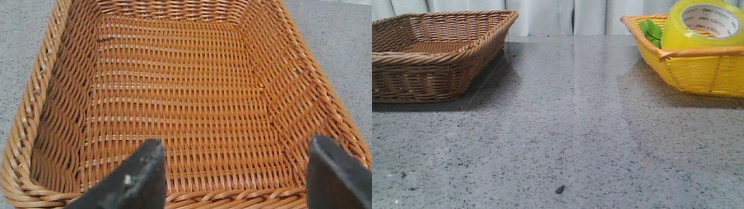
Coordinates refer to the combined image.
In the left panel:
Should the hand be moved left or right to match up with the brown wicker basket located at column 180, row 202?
left
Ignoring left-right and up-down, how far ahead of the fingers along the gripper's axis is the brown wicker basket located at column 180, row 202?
approximately 3.6 in
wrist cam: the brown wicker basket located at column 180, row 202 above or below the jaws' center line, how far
3.2 in down
